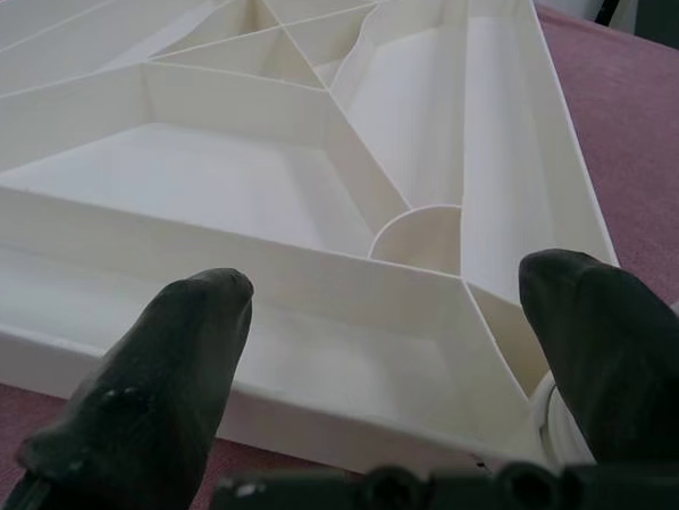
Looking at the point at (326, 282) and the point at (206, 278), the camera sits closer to the point at (206, 278).
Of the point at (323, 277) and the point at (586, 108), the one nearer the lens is the point at (323, 277).
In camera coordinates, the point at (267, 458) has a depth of 0.118 metres.
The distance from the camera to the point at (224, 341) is 0.084 metres.
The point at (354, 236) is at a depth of 0.178 metres.
